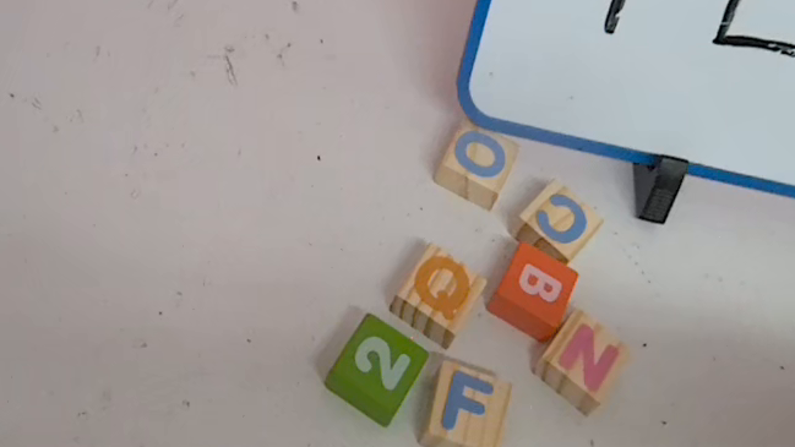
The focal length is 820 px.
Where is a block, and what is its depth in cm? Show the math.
Pixel: (379, 365)
Edges: (353, 406), (401, 332)
Apparent span = √((401 - 353)² + (406 - 332)²) = 88 px
Actual span ≈ 3.3 cm
Depth = focal length × actual span / apparent span = 820 × 3.3 / 88 = 30.8 cm
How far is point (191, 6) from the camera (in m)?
0.400
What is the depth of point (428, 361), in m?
0.341
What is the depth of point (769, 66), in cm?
36.8
